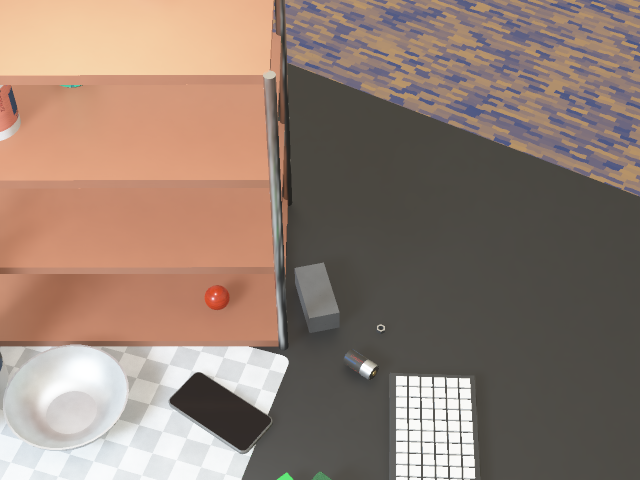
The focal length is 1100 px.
Question: How long would a straight line from the block @ (317, 297) to the bowl @ (65, 397) be? Report lengths in meters.
Answer: 0.41

Question: Which has the larger distance to the camera, pixel (439, 181) or the phone @ (220, 412)?
Answer: pixel (439, 181)

Question: please estimate depth for pixel (42, 338)
Report lengths in meters.
Answer: 1.71

Question: How far does the camera sit from the ball @ (217, 297)? Report lengths in meters.
Answer: 1.72

Question: The ball @ (217, 297) to the phone @ (220, 412), how far? Report lengths in meters.
Answer: 0.19

